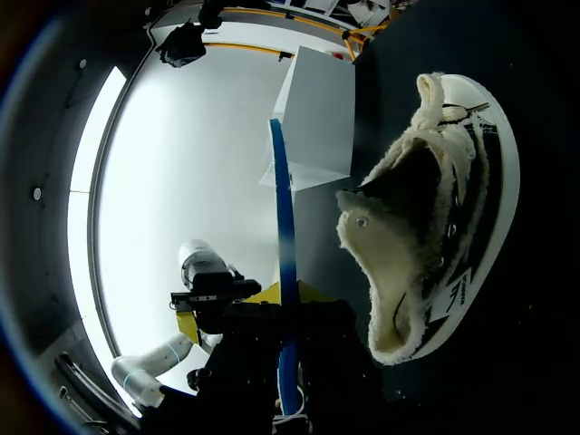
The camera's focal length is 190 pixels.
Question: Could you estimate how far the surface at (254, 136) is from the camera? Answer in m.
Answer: about 1.404 metres

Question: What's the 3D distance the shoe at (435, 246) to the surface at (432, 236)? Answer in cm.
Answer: about 0.4 centimetres

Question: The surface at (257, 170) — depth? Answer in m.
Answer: about 1.451 metres

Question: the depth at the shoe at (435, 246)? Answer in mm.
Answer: about 67 millimetres

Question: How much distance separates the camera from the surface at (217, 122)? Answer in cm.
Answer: about 133.6 centimetres

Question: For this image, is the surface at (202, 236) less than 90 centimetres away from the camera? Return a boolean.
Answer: false

